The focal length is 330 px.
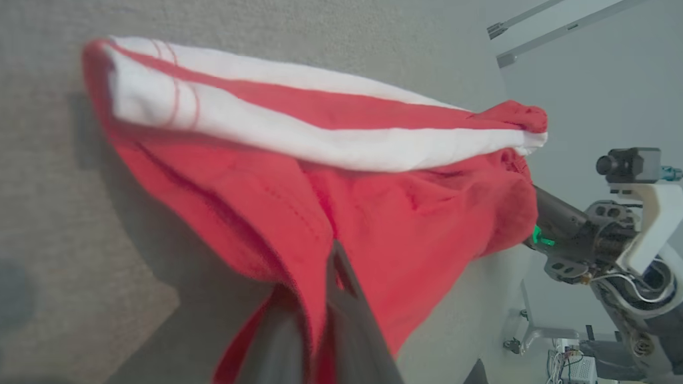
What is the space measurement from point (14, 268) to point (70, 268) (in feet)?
0.042

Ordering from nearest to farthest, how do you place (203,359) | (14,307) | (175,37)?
(14,307), (203,359), (175,37)

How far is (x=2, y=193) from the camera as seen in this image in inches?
3.12

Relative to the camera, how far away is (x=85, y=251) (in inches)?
3.58

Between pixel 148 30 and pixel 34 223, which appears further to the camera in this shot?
pixel 148 30

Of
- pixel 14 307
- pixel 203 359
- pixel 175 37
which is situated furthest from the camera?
pixel 175 37

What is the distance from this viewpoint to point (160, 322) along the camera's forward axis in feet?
0.338

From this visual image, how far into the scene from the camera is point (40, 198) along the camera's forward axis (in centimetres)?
8.6

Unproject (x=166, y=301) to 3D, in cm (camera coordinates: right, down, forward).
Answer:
(-6.0, 3.8, 10.6)

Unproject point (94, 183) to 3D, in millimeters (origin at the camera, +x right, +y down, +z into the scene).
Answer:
(-77, -3, 98)

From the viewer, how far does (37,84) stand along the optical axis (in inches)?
3.65

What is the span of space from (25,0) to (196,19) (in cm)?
6.4

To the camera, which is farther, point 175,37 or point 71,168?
point 175,37

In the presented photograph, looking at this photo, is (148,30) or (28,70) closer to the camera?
(28,70)

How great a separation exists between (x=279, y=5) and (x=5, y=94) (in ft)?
0.477

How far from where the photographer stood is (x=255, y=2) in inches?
7.10

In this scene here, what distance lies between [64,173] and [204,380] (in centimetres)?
8.4

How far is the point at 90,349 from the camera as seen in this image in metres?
0.086

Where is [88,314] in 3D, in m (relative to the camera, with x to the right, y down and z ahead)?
(-0.074, 0.036, 0.088)

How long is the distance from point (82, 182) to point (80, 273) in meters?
0.028

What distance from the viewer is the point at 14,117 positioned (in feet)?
0.282

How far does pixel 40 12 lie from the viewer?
0.323 feet
